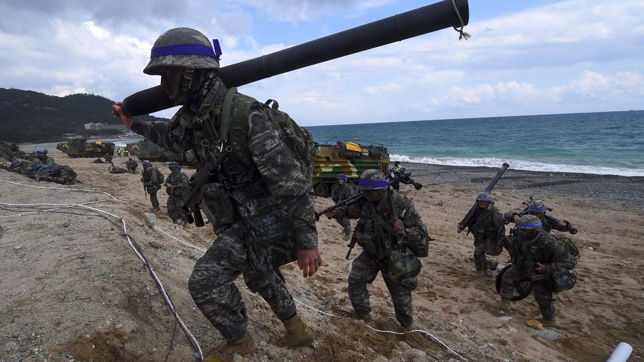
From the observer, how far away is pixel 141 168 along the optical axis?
22.9 meters

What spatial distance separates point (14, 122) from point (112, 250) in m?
76.6

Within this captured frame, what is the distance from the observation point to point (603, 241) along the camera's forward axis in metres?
9.87

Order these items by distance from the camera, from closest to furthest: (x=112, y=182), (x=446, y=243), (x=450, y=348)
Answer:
(x=450, y=348), (x=446, y=243), (x=112, y=182)

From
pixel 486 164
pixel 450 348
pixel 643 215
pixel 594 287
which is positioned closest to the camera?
pixel 450 348

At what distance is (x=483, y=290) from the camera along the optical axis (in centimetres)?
671

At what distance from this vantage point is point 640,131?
4675 cm

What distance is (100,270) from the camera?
3248 mm

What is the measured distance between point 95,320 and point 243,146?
1.70 meters

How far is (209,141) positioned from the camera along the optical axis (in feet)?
7.67

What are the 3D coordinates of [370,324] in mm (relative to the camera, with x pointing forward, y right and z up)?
(4559, 608, -1792)

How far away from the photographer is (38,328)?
243 centimetres

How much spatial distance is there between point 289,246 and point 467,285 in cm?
552

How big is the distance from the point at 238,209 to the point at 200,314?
143 centimetres

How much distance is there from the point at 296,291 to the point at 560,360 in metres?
3.40

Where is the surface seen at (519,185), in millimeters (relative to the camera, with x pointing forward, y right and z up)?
(18750, 10194, -246)

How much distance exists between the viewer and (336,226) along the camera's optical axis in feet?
35.2

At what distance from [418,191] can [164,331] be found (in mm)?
15163

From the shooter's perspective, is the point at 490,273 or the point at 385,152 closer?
the point at 490,273

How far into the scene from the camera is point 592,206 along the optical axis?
13711 millimetres

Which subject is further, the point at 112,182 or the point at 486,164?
the point at 486,164

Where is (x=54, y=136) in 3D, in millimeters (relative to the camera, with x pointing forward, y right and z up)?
(59469, -43669, 7353)
